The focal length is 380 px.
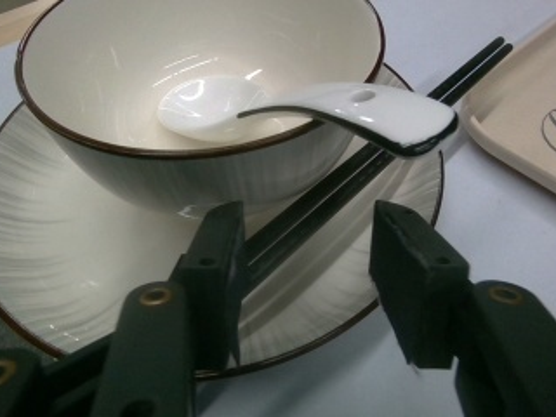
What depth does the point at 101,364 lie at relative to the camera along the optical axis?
6.4cm

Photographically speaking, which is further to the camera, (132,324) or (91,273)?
(91,273)

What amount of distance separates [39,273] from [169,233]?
0.048 meters

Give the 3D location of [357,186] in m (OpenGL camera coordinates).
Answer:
(0.027, 0.007, -0.129)

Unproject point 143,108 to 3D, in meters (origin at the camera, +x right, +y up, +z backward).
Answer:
(-0.056, 0.042, -0.157)

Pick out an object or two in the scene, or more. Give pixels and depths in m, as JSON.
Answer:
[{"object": "black chopsticks", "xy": [357, 174], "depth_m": 0.132}, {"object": "plate", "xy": [35, 252], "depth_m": 0.140}]

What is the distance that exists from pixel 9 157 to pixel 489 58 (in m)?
0.218

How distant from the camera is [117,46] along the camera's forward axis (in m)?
0.147

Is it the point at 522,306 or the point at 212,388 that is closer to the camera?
the point at 522,306

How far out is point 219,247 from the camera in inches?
3.00

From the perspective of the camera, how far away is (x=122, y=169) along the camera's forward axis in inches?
3.84

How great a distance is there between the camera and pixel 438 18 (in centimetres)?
25.1

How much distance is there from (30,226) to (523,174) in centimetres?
21.2

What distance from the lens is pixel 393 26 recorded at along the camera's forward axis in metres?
0.245

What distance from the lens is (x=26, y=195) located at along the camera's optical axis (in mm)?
153

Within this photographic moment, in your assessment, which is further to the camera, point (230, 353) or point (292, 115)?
point (292, 115)

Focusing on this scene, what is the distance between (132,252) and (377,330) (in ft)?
0.326

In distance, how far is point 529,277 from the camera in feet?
0.488
